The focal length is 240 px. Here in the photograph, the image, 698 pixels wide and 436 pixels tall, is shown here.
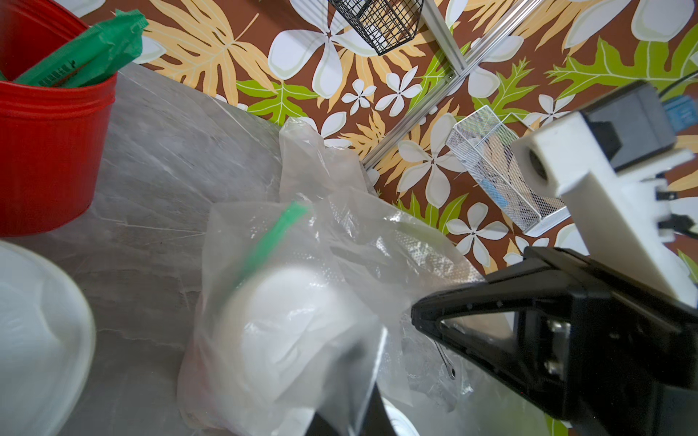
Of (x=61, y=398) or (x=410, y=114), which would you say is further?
(x=410, y=114)

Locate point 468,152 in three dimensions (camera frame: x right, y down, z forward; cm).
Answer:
(29.3, -14.5, 59.3)

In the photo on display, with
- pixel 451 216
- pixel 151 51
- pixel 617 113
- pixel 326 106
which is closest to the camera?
pixel 617 113

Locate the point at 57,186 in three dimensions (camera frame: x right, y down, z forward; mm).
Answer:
(-237, -23, 200)

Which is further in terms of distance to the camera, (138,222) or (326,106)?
(326,106)

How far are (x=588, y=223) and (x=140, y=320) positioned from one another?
355 millimetres

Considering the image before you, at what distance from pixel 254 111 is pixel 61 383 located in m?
0.592

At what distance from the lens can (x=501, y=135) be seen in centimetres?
62.4

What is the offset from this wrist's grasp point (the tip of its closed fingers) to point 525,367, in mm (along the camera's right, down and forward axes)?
(96, 26, 37)

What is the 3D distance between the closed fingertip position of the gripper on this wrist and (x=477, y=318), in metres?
0.099

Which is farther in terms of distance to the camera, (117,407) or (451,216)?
(451,216)

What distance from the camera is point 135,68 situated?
1.298 ft

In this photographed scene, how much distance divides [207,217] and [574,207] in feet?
1.252

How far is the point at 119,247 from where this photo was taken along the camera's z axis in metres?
0.256

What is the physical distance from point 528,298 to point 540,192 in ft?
0.171

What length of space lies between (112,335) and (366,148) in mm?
758

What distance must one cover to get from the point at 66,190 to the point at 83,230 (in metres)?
0.054

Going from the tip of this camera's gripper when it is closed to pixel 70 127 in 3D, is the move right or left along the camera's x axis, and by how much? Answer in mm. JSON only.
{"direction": "left", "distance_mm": 194}

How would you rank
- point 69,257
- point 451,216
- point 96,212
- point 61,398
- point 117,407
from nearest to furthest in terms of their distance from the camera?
point 61,398, point 117,407, point 69,257, point 96,212, point 451,216

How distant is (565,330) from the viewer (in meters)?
0.114

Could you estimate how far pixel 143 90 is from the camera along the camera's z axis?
0.383 meters

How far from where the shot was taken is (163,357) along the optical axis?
23.4 cm

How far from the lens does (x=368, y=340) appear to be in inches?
6.14

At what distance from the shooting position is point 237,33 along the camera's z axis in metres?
0.448

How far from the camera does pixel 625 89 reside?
0.329 feet

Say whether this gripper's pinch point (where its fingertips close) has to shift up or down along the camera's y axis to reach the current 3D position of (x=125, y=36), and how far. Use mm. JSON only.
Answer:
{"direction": "up", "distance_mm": 157}

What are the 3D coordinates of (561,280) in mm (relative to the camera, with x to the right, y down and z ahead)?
(104, 29, 119)
